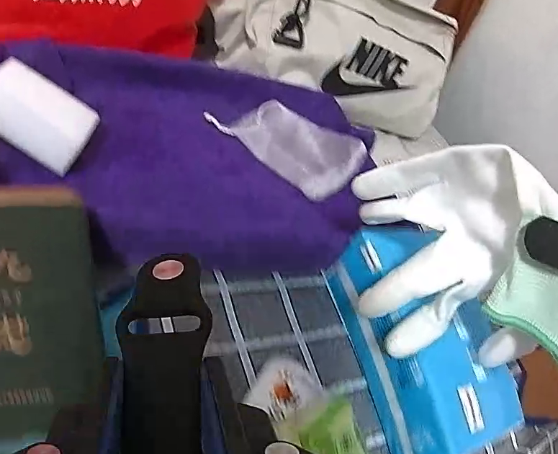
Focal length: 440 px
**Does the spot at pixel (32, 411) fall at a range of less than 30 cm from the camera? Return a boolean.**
true

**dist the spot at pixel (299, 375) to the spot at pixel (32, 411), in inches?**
6 in

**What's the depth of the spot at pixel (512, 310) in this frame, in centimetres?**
20 cm

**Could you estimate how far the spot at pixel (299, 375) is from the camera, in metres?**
0.25 m

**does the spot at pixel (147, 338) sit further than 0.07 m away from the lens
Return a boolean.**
true

